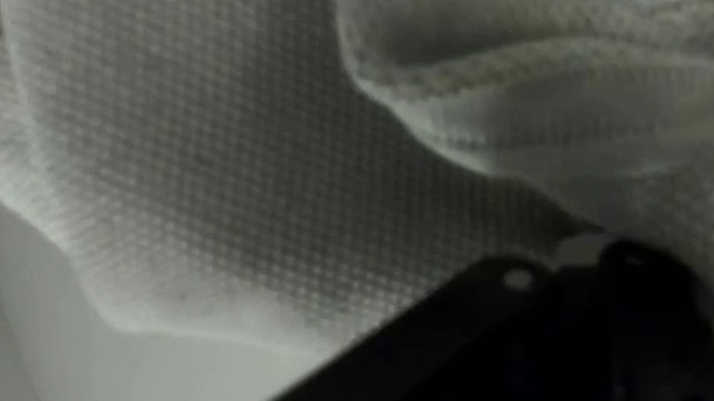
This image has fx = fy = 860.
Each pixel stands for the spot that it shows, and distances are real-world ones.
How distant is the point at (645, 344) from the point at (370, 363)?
3.2 cm
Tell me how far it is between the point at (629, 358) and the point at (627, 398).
0.6 cm
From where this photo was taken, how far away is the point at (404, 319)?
11.3 cm
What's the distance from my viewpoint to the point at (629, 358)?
9.4 cm
